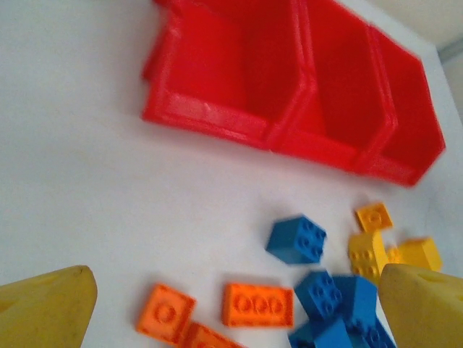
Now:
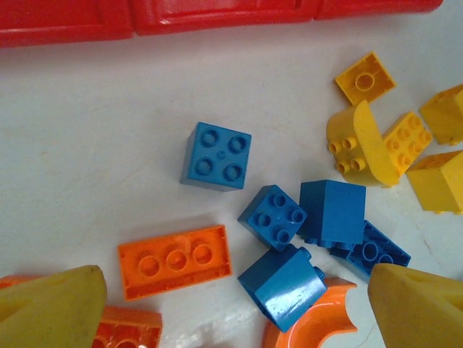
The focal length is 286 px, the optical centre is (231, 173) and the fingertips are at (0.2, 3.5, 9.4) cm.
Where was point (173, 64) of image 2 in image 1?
[273, 172]
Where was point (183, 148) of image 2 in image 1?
[270, 227]
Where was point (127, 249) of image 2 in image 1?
[233, 287]
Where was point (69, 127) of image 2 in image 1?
[212, 191]
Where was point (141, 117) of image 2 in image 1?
[251, 199]
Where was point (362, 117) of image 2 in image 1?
[377, 239]
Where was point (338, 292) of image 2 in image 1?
out of view
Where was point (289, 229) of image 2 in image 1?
[332, 304]
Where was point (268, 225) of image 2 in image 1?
[320, 296]
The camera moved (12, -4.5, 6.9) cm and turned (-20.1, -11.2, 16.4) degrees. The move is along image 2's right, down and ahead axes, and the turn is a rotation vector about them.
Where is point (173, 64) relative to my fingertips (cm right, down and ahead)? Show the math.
Match in image 1: (273, 172)
Lens distortion: small
Without the rotation = (273, 172) rotated by (20.1, 11.2, -16.4) degrees = (320, 43)
Shift in x = 320 - 173 = 147 px
Pixels from centre = 320 - 231 = 89 px
Depth = (focal length * move right - pixels from centre * move ahead) / shift = (286 * 12 - 89 * 6.9) / 147 = (3432 - 614.1) / 147 = 2817.9 / 147 = 19.2 cm
Right of the camera = (x - centre x) * depth / focal length = (173 - 231) * 19.2 / 286 = -3.9 cm
Down from the camera = (y - centre y) * depth / focal length = (64 - 173) * 19.2 / 286 = -7.3 cm
From the fingertips = (right, down, depth) - fingertips = (-3.9, -7.3, 19.2) - (0.2, 3.5, 9.4) = (-4.1, -10.8, 9.8) cm
Between the fingers? no
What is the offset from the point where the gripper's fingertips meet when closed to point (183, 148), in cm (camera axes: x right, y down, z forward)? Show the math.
Match in image 1: (270, 227)
Lens distortion: small
Without the rotation = (270, 227) rotated by (20.1, 11.2, -16.4) degrees = (329, 104)
Shift in x = 329 - 183 = 146 px
Pixels from centre = 329 - 231 = 98 px
Depth = (focal length * move right - pixels from centre * move ahead) / shift = (286 * 12 - 98 * 6.9) / 146 = (3432 - 676.2) / 146 = 2755.8 / 146 = 18.9 cm
Right of the camera = (x - centre x) * depth / focal length = (183 - 231) * 18.9 / 286 = -3.2 cm
Down from the camera = (y - centre y) * depth / focal length = (148 - 173) * 18.9 / 286 = -1.7 cm
From the fingertips = (right, down, depth) - fingertips = (-3.2, -1.7, 18.9) - (0.2, 3.5, 9.4) = (-3.4, -5.2, 9.5) cm
Between the fingers? no
